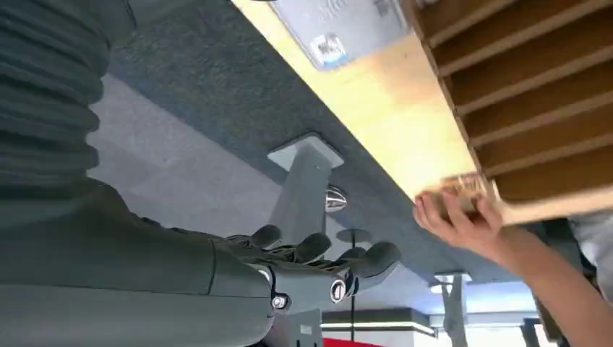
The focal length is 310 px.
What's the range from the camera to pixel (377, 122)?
37.2 cm

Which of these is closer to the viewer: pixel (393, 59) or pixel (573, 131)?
Pixel (573, 131)

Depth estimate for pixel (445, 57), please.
19.2 cm

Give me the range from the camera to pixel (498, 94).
19.1 cm

